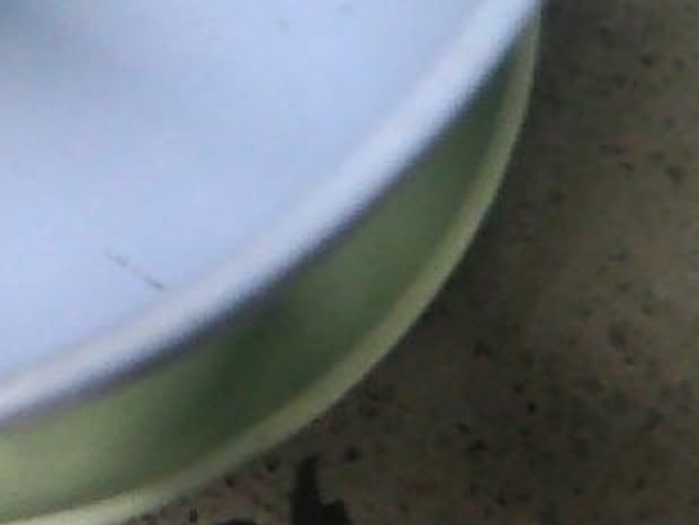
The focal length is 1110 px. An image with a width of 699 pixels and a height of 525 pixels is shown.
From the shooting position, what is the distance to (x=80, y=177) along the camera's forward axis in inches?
5.18

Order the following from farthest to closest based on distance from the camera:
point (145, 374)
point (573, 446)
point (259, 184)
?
point (573, 446)
point (259, 184)
point (145, 374)

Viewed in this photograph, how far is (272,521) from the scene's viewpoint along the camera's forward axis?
0.167 m

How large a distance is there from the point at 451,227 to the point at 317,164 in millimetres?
16

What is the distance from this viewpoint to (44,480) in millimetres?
131

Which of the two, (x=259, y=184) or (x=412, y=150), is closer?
(x=412, y=150)

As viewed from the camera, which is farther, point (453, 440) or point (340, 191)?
point (453, 440)

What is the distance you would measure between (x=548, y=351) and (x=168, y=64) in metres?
0.075

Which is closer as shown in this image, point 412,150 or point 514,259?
point 412,150

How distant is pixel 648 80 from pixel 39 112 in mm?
102

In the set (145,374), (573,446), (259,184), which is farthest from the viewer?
(573,446)

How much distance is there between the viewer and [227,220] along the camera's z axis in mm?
122

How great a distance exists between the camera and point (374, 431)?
0.171 metres

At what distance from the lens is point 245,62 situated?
137 millimetres

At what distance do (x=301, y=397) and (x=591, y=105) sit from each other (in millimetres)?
94

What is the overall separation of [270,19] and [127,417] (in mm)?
55

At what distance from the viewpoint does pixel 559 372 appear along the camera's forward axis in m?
0.174

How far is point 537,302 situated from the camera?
6.98 inches

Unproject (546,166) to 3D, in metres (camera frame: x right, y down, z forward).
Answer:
(0.032, -0.016, 0.185)

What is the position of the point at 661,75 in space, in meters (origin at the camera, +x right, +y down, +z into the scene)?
(0.051, -0.031, 0.190)

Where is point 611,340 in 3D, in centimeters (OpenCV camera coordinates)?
(4.0, 1.2, 17.5)

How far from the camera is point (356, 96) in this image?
127mm

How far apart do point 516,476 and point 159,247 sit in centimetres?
7.3
